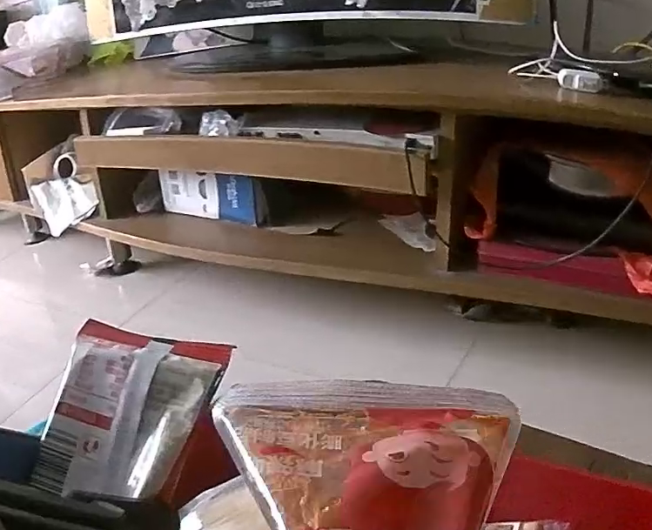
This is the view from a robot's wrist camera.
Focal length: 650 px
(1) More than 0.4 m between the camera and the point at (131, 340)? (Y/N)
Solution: N.
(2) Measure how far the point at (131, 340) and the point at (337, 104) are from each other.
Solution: 0.71 m.
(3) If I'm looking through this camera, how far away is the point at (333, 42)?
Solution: 1.16 m.
